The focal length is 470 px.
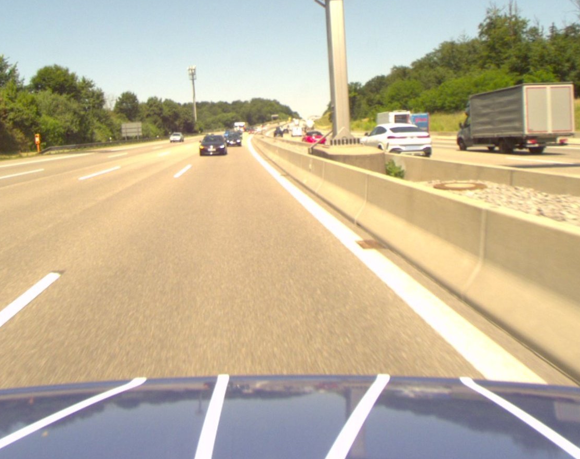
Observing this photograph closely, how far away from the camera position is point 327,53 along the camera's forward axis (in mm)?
13422

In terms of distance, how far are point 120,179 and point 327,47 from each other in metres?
8.97

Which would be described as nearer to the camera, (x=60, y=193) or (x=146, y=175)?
(x=60, y=193)

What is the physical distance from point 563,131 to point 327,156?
13253 millimetres

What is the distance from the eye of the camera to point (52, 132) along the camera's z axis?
54036 mm

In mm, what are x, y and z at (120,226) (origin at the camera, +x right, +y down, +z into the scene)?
(-3157, -56, 8500)

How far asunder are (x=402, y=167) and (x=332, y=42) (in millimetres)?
4000

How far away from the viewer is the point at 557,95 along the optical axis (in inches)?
821

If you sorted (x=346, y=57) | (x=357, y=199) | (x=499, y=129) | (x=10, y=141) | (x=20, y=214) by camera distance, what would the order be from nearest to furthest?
(x=357, y=199), (x=20, y=214), (x=346, y=57), (x=499, y=129), (x=10, y=141)

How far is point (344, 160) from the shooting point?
11.9 meters

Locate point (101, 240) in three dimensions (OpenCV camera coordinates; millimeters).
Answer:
(-3038, 177, 7347)

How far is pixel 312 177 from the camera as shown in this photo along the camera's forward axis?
12.5 meters

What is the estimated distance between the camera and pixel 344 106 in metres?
13.4

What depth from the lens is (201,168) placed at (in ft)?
70.8

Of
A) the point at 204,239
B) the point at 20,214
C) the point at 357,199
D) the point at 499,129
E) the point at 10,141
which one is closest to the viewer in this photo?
the point at 204,239

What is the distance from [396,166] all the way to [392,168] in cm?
15

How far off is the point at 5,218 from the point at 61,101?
188 feet

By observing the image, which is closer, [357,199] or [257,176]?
[357,199]

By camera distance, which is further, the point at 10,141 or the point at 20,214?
the point at 10,141

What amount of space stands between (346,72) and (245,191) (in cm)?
445

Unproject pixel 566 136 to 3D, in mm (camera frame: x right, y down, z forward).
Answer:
(11104, -3988, 20793)

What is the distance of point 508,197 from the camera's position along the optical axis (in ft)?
25.4

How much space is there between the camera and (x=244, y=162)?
24857 millimetres
